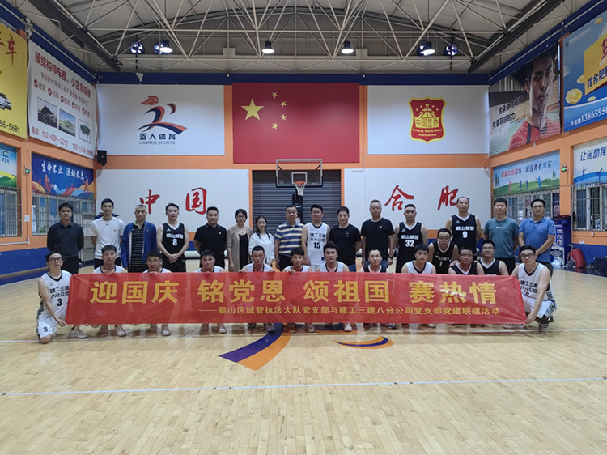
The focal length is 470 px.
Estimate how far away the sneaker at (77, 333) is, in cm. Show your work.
Edge pixels: (68, 335), (86, 335)
Real span parallel to the image plane ≈ 24.3 cm
Span in the image = 86 − 68 = 18 px
Distance = focal length × real span ÷ span in the image = 470 × 24.3 ÷ 18 = 634.5 cm
